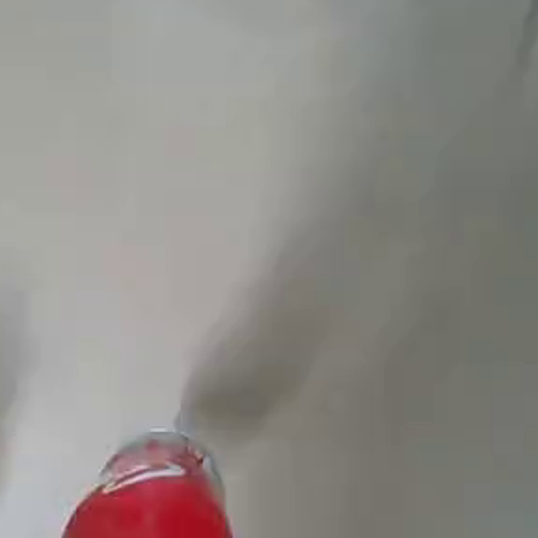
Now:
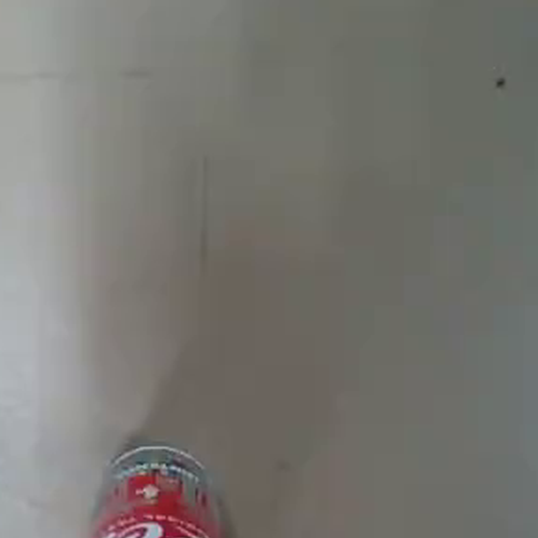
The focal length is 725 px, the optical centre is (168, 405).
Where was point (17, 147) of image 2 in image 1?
[253, 463]
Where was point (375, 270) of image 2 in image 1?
out of view
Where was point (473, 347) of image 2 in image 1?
out of view
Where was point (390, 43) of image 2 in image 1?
[525, 464]
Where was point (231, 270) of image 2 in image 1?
out of view
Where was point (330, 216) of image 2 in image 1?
out of view
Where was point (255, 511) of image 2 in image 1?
out of view
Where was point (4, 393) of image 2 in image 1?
out of view
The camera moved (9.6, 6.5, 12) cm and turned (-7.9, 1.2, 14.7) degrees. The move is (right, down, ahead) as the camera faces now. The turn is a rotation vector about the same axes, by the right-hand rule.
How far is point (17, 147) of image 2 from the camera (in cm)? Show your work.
Same point in image 1: (253, 463)
Lens distortion: small
Without the rotation = (253, 463) rotated by (7.9, -1.2, -14.7) degrees = (237, 342)
Disparity in x = 237 − 17 = 220 px
Pixels from centre = 237 − 168 = 69 px
Depth = (focal length × move right − pixels from centre × move ahead) ÷ disparity = (725 × 9.6 − 69 × 12) ÷ 220 = (6960 − 828) ÷ 220 = 6132 ÷ 220 = 27.9 cm
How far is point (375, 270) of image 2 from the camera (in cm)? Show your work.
Same point in image 1: out of view, so can't triangulate
Depth by eye ≈ 29.0 cm
